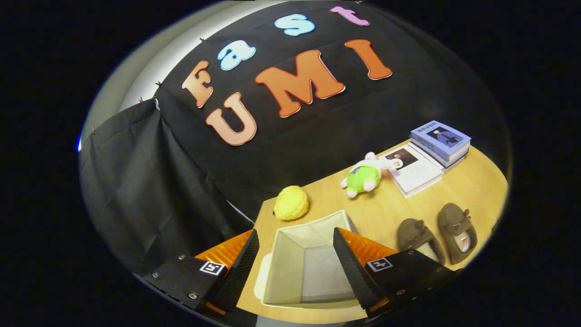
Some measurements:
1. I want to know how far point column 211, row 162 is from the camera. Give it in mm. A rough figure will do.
About 939 millimeters.
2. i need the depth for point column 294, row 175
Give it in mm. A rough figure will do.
Point column 294, row 175 sits about 891 millimeters away.
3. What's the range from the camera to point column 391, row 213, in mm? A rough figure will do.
Roughly 376 millimeters from the viewpoint.
